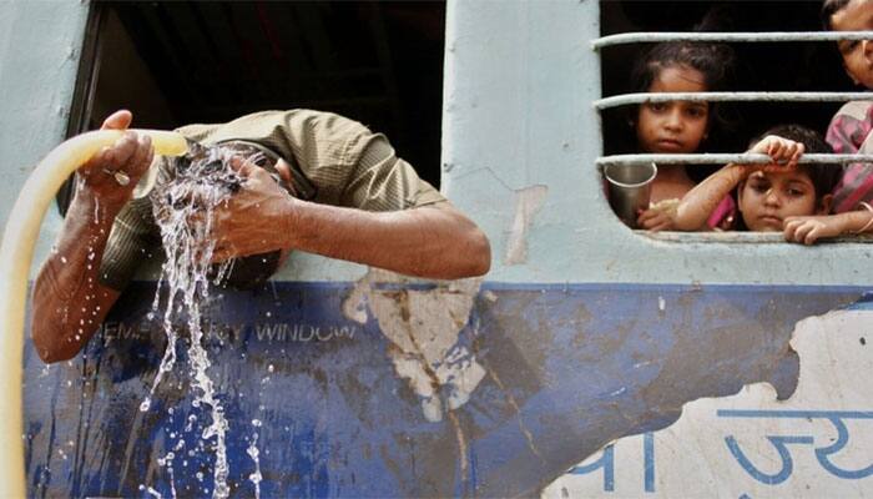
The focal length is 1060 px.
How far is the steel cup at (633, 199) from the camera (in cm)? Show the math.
Edge pixels: (632, 162), (632, 228)
Physical size ≈ 14.2 cm
Size in the image = 228 − 162 = 66 px
Depth = focal length × physical size ÷ size in the image = 1060 × 14.2 ÷ 66 = 228.1 cm
